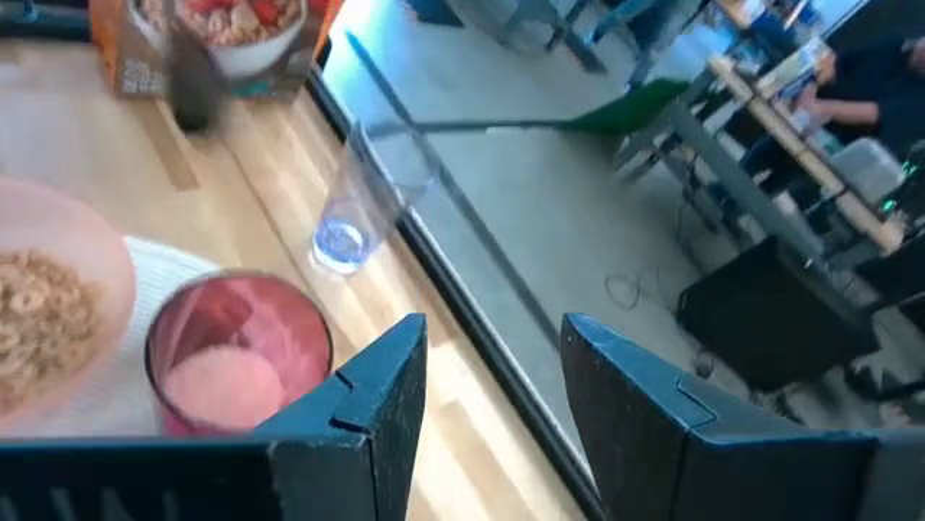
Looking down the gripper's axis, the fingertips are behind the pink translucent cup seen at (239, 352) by 7.0 inches.
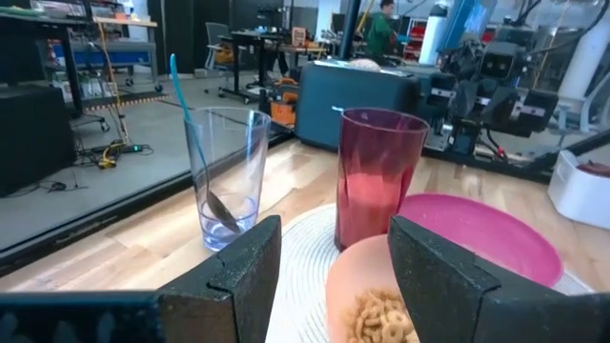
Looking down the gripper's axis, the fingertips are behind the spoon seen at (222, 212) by 7.6 inches.
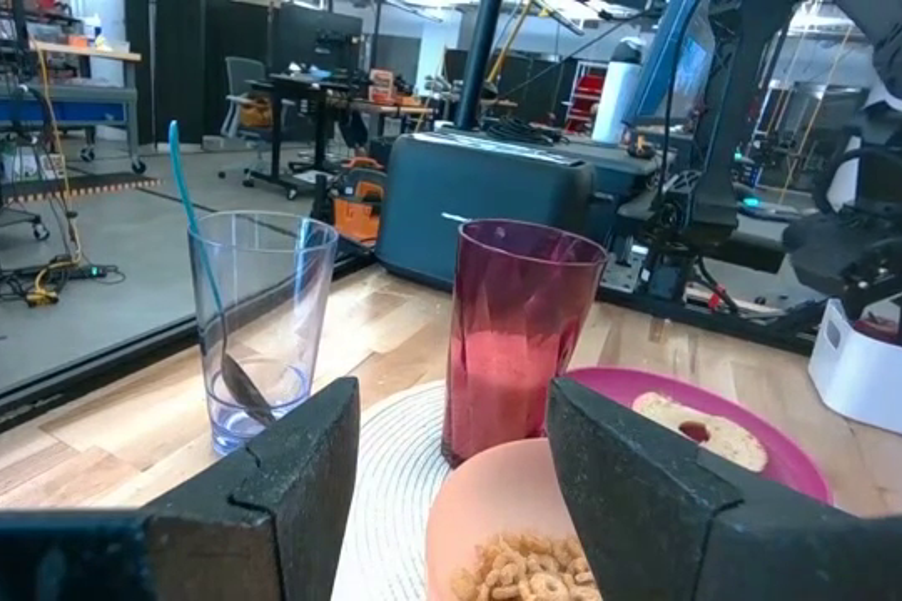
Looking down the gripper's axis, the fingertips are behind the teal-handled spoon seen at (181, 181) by 8.1 inches.
